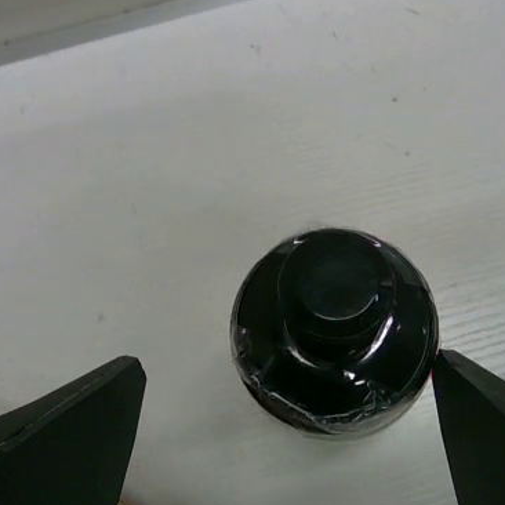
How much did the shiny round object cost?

I can't tell its price from a photo.

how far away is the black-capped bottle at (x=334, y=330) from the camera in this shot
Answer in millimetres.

117

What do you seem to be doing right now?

Picking up or placing a bottle-like object

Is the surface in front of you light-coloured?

Yes, it's whitish

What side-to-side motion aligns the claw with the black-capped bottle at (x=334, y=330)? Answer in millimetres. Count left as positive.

-11

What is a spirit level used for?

Checking whether a surface is level

